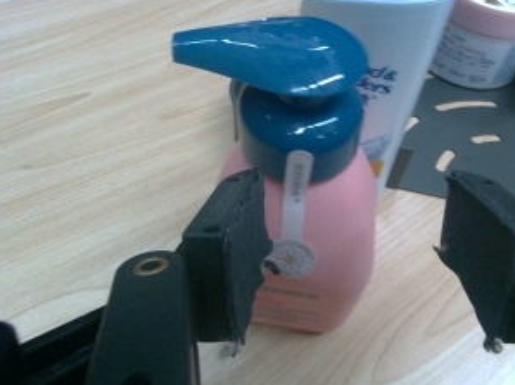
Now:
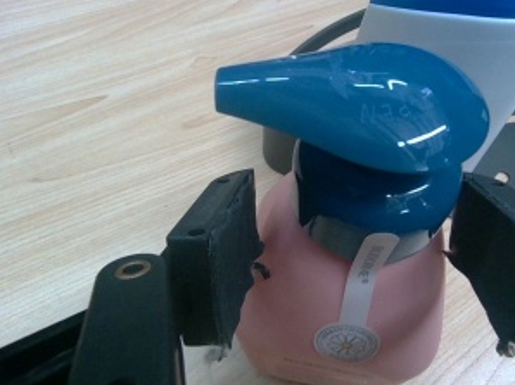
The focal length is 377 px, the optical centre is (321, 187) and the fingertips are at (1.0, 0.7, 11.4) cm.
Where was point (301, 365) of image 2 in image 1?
[261, 293]
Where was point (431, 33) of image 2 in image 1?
[345, 15]
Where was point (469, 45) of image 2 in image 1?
[373, 23]
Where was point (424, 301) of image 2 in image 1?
[351, 220]
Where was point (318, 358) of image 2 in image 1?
[273, 282]
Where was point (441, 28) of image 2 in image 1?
[352, 10]
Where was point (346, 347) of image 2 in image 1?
[289, 262]
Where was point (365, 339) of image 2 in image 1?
[303, 253]
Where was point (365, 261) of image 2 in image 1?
[293, 181]
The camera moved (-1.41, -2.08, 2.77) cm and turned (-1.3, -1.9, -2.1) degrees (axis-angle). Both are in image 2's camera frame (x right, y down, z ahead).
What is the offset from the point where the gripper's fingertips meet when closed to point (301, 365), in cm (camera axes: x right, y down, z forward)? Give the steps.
Same point in image 1: (261, 293)
Lens distortion: small
With the camera's turn undone = (261, 293) rotated by (1.3, 1.9, 2.1) degrees = (270, 281)
Disparity in y = 281 - 365 = -84 px
Pixels from centre = 281 - 187 = 94 px
Depth = (focal length · move down - pixels from centre · move ahead) / disparity = (377 · (-2.08) - 94 · 2.77) / (-84) = (-784.16 - 260.38) / (-84) = -1044.54 / (-84) = 12.4 cm
Right of the camera = (x - centre x) · depth / focal length = (301 - 321) · 12.4 / 377 = -0.7 cm
Down from the camera = (y - centre y) · depth / focal length = (365 - 187) · 12.4 / 377 = 5.9 cm
Offset = (right, down, depth) - fingertips = (-0.7, 5.9, 12.4) - (1.0, 0.7, 11.4) = (-1.7, 5.2, 1.0) cm
If I closed now, would that point be between the fingertips? no
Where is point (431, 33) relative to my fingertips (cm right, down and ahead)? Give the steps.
Same point in image 1: (345, 15)
Lens distortion: small
With the camera's turn undone = (345, 15) rotated by (1.3, 1.9, 2.1) degrees = (364, 5)
Disparity in x = 364 - 431 = -67 px
Pixels from centre = 364 - 321 = 43 px
Depth = (focal length · move right - pixels from centre · move ahead) / disparity = (377 · (-1.41) - 43 · 2.77) / (-67) = (-531.57 - 119.11) / (-67) = -650.68 / (-67) = 9.7 cm
Right of the camera = (x - centre x) · depth / focal length = (431 - 321) · 9.7 / 377 = 2.8 cm
Down from the camera = (y - centre y) · depth / focal length = (33 - 187) · 9.7 / 377 = -4.0 cm
Offset = (right, down, depth) - fingertips = (2.8, -4.0, 9.7) - (1.0, 0.7, 11.4) = (1.8, -4.7, -1.7) cm
If I closed now, would that point be between the fingertips? no
